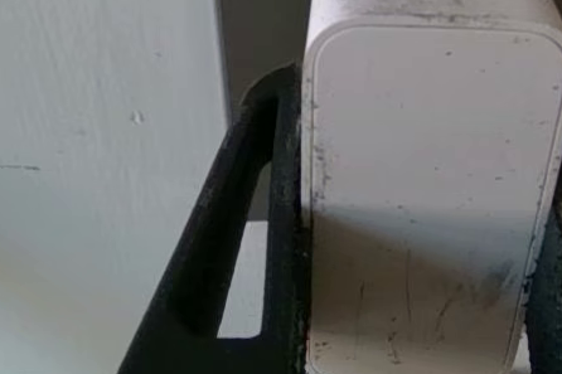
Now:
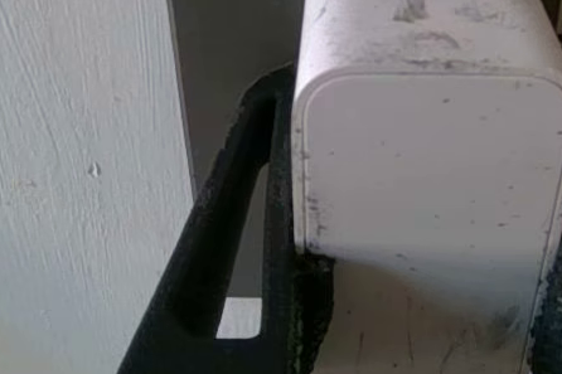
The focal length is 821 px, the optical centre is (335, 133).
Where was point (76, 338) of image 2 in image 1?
[115, 269]
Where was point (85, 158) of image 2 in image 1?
[129, 107]
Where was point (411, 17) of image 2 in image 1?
out of view
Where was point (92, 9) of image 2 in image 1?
out of view
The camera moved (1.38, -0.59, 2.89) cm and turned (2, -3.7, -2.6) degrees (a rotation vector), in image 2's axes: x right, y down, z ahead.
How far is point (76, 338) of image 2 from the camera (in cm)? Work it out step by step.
In image 1: (115, 269)
Lens distortion: small
Corrected for the turn = (115, 269) rotated by (-2, 3.7, 2.6) degrees = (163, 287)
Disparity in x = 163 − 76 = 87 px
Pixels from centre = 163 − 335 = -172 px
Depth = (focal length × move right − pixels from centre × move ahead) ÷ disparity = (821 × 1.38 − (-172) × 2.89) ÷ 87 = (1132.98 − (-497.08)) ÷ 87 = 1630.06 ÷ 87 = 18.7 cm
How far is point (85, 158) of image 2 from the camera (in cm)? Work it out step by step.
In image 1: (129, 107)
Lens distortion: small
Corrected for the turn = (129, 107) rotated by (-2, 3.7, 2.6) degrees = (185, 128)
Disparity in x = 185 − 85 = 100 px
Pixels from centre = 185 − 335 = -150 px
Depth = (focal length × move right − pixels from centre × move ahead) ÷ disparity = (821 × 1.38 − (-150) × 2.89) ÷ 100 = (1132.98 − (-433.5)) ÷ 100 = 1566.48 ÷ 100 = 15.7 cm
